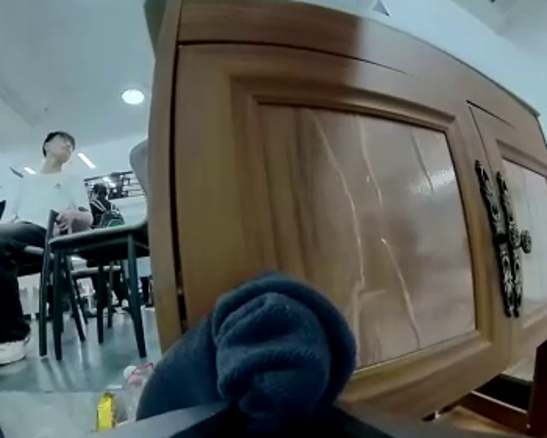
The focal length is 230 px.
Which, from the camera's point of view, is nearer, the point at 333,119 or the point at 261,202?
the point at 261,202

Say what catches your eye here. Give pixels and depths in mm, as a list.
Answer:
- dark cloth (283,340): 71 mm

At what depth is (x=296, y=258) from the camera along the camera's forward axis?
13.3 centimetres

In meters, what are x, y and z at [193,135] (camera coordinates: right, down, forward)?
(-0.045, -0.049, 0.135)

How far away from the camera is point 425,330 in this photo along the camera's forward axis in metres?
0.140

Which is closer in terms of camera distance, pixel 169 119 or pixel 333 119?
pixel 169 119

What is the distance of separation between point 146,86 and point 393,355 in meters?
6.149

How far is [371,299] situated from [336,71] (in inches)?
6.65

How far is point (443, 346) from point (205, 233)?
187 millimetres

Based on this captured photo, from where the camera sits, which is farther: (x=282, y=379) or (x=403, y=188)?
(x=403, y=188)

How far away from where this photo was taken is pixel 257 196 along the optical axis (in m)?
0.136

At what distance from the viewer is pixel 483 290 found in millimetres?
157

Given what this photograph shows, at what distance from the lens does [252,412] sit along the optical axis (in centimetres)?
6.0

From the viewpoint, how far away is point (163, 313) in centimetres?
10.3

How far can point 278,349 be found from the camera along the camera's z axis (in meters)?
0.067

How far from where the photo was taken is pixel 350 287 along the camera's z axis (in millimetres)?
136

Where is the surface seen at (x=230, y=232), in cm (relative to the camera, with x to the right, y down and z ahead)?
(-2.2, 0.7, 12.4)

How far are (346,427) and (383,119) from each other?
20.5 centimetres
